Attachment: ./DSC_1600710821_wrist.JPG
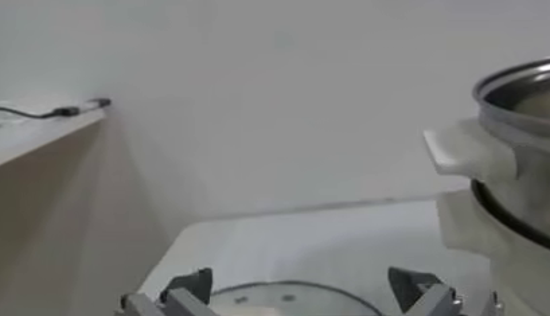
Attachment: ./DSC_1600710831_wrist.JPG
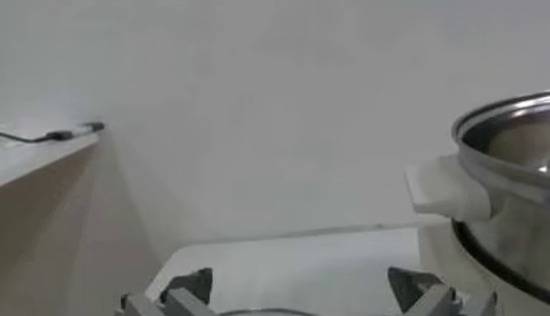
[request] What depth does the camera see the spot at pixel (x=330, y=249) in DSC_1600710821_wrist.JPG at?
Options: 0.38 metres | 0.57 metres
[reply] 0.57 metres
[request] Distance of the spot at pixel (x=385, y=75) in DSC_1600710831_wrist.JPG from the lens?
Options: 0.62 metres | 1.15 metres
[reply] 0.62 metres
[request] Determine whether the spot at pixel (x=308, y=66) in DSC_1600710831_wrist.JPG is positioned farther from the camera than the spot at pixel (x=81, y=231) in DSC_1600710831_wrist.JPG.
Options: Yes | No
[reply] No
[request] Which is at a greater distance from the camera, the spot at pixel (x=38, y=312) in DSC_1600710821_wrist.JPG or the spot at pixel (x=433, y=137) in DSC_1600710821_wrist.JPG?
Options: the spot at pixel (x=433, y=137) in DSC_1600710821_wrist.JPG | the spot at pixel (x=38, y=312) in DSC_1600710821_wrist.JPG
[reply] the spot at pixel (x=38, y=312) in DSC_1600710821_wrist.JPG
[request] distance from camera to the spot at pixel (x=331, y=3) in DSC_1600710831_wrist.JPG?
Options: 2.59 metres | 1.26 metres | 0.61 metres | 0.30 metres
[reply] 0.61 metres
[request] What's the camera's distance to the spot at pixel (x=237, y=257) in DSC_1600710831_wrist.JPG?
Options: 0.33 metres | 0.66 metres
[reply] 0.66 metres
